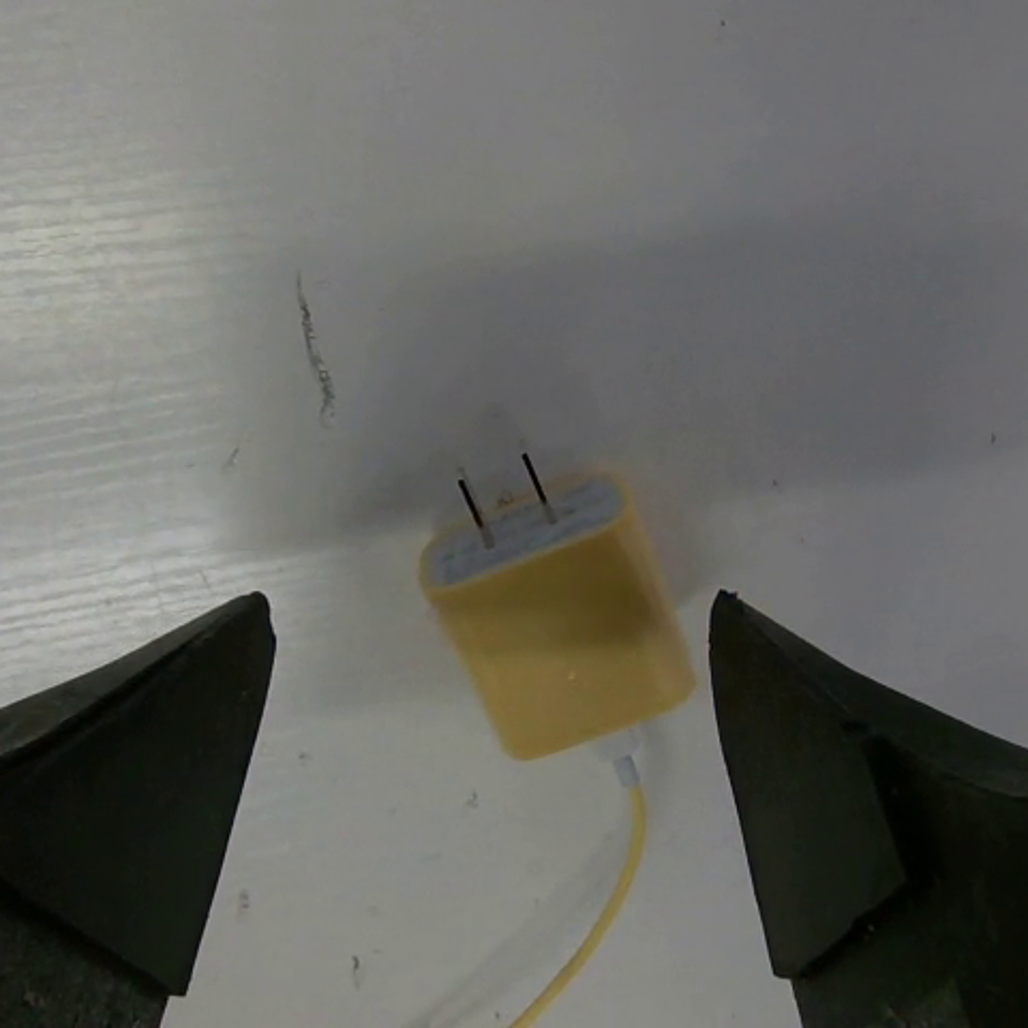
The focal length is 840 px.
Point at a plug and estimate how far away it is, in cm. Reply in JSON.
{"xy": [549, 598], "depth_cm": 14.9}
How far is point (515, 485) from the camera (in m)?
0.169
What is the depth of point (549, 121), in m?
0.144
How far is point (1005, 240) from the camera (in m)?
0.163
